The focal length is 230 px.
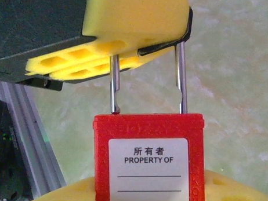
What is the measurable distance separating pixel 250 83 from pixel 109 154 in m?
0.19

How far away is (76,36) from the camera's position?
0.07 meters

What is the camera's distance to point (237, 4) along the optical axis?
0.27 m

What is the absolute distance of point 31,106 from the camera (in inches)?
15.05

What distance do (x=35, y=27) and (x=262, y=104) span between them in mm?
202

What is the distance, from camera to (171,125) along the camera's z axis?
0.08 meters

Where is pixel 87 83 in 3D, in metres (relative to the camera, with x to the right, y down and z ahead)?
(-0.067, -0.025, 0.332)

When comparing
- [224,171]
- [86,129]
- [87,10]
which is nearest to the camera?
[87,10]

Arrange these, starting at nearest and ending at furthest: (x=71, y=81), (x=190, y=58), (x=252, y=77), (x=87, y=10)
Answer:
(x=87, y=10) → (x=71, y=81) → (x=252, y=77) → (x=190, y=58)

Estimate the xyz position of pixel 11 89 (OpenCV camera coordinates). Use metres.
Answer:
(-0.230, -0.021, 0.433)

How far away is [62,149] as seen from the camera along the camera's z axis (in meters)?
0.30

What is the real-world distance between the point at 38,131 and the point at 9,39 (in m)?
0.31

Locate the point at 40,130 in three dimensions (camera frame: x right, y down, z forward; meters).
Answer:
(-0.142, 0.045, 0.351)

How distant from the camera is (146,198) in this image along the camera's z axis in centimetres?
7.7

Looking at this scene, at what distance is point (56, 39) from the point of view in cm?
6.8

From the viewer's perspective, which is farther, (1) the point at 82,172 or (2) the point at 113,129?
(1) the point at 82,172

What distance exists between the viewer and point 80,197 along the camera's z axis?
76 millimetres

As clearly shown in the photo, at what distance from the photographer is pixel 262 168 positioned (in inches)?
7.19

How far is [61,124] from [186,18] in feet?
0.91

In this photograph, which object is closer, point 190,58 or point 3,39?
point 3,39

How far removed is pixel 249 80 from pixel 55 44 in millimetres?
205

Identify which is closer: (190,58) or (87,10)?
(87,10)

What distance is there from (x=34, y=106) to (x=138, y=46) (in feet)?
1.09
